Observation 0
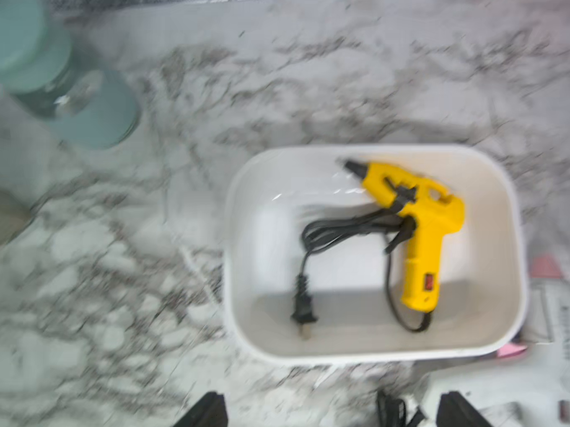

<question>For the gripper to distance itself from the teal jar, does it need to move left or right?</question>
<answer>right</answer>
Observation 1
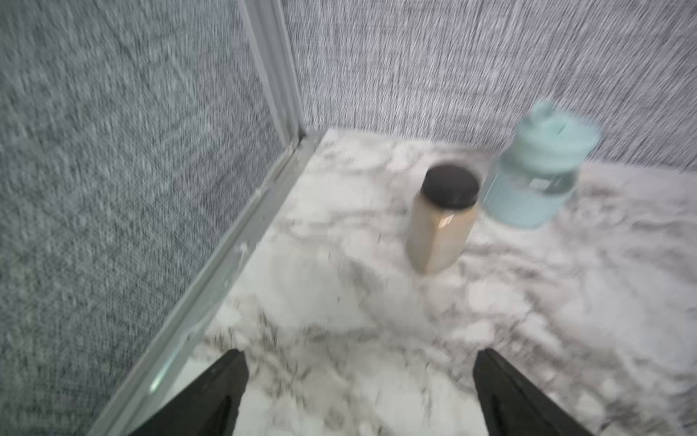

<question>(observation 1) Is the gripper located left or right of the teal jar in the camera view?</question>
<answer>left</answer>
